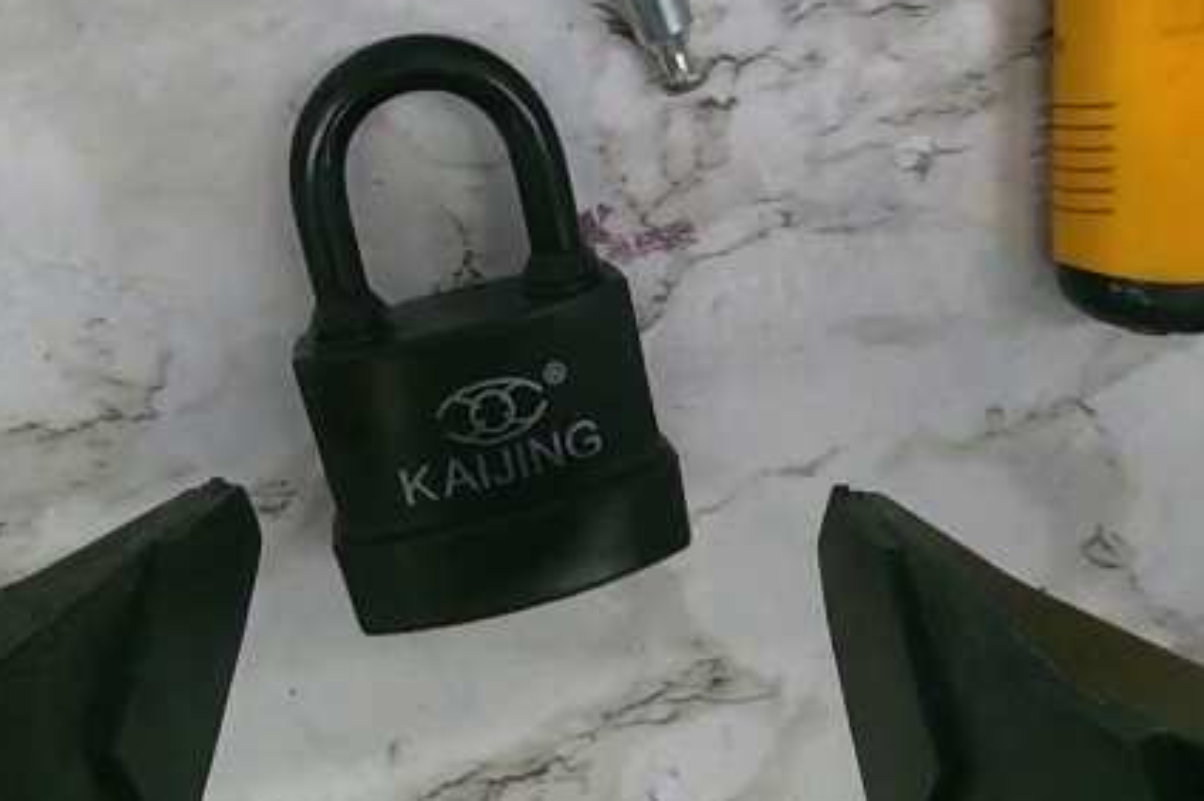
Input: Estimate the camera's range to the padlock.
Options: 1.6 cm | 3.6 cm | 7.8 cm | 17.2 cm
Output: 17.2 cm
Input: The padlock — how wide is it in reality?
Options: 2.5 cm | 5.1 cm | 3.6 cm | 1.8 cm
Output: 5.1 cm
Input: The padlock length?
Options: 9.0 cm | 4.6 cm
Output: 9.0 cm
